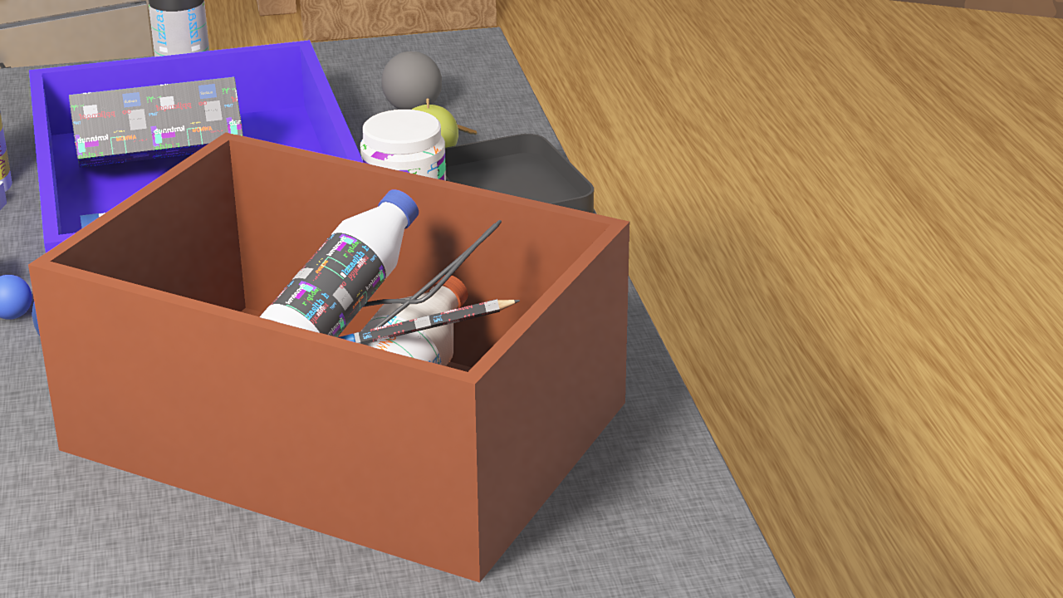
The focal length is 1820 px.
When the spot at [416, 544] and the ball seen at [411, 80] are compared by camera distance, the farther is the ball seen at [411, 80].
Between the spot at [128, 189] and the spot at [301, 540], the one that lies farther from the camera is the spot at [128, 189].
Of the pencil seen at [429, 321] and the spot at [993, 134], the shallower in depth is the pencil seen at [429, 321].
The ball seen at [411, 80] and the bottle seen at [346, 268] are 0.6 m apart.
